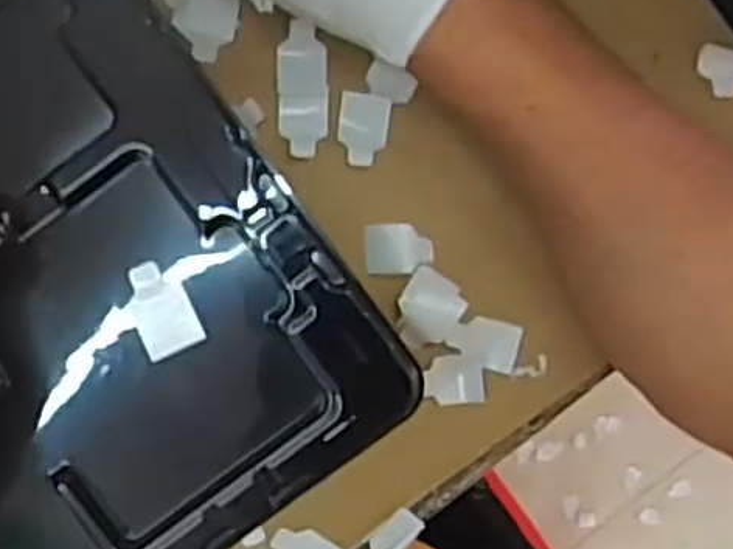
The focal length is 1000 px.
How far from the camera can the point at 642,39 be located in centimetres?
36.4

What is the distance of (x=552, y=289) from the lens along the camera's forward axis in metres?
0.363

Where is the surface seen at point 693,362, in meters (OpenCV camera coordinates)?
(0.109, 0.030, 0.340)

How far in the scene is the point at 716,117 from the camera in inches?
14.14

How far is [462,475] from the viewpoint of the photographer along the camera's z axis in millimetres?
366

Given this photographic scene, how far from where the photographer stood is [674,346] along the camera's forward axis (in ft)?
1.124

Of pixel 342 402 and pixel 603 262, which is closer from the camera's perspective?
pixel 342 402

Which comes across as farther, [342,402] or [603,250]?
[603,250]

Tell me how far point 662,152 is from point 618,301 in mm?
58

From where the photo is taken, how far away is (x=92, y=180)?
0.287 meters

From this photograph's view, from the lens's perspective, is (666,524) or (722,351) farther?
(666,524)

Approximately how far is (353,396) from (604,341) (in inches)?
4.37

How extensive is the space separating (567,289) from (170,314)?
0.144m

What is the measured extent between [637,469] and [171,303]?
812mm

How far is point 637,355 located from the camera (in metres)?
0.350

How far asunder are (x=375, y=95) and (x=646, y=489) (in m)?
0.771

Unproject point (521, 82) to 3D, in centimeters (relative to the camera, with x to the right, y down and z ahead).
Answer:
(4.6, -5.8, 31.1)

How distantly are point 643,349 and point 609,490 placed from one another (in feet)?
2.418

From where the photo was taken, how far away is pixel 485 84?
314 millimetres

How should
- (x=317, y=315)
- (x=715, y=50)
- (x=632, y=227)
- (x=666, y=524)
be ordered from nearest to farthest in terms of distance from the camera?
(x=317, y=315), (x=632, y=227), (x=715, y=50), (x=666, y=524)

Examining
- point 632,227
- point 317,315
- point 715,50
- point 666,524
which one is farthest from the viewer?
point 666,524

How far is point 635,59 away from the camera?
367 millimetres

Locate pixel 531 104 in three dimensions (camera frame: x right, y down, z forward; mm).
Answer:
(50, -51, 311)
